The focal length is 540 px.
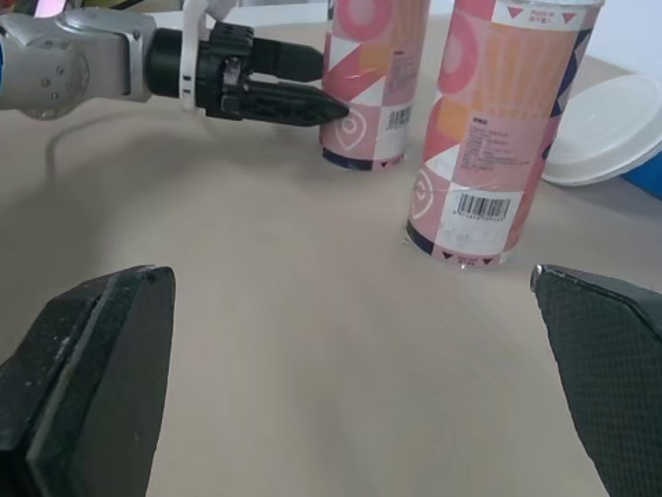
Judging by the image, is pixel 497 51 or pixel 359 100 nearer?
pixel 497 51

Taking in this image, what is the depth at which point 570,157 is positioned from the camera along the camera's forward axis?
39.6cm

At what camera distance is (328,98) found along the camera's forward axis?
372 mm

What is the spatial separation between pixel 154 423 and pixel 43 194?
297 mm

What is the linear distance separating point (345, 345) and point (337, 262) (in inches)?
2.52

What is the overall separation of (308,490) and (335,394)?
0.05 m

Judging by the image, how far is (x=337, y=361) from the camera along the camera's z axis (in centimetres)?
25.0

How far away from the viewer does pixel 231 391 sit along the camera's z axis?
229 mm

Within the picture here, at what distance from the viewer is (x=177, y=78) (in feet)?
1.23

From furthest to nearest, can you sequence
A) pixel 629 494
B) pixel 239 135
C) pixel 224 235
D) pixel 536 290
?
pixel 239 135, pixel 224 235, pixel 536 290, pixel 629 494

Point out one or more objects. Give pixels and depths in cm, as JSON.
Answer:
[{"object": "lid", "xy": [617, 129], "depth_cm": 38.2}]

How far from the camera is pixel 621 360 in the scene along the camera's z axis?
0.258 feet

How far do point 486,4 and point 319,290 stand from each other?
0.16 meters

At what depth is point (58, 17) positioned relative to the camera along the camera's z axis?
34.7 centimetres

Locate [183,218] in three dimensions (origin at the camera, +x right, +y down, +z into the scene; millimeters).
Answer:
(-91, -18, 328)

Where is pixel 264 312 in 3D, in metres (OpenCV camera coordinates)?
(-0.034, 0.032, 0.271)

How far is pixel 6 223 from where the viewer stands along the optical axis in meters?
0.30

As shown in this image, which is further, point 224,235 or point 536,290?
point 224,235
